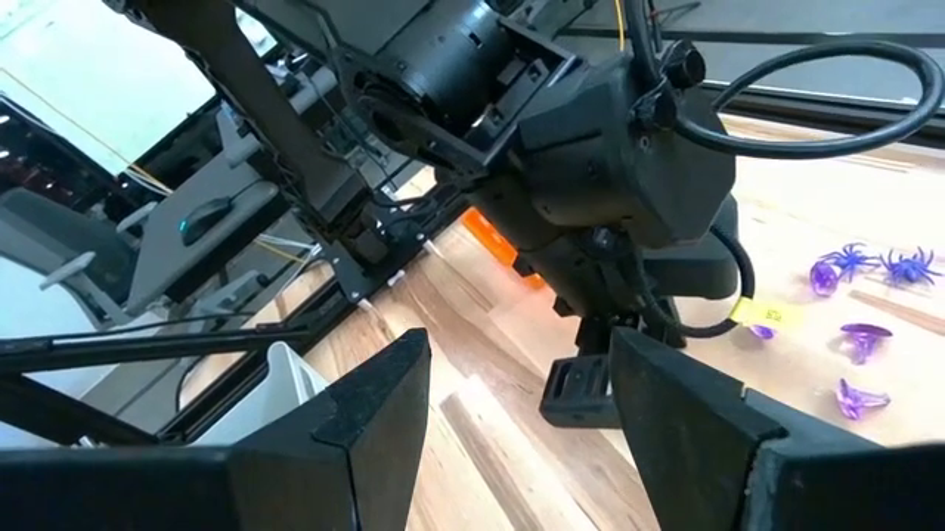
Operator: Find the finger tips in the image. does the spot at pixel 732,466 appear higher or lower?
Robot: Lower.
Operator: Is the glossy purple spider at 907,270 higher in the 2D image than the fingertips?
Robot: Yes.
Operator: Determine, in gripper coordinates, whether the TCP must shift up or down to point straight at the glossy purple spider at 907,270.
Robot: Down.
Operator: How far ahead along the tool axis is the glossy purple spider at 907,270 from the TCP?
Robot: Roughly 0.184 m.
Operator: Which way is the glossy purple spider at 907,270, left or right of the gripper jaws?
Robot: Right.
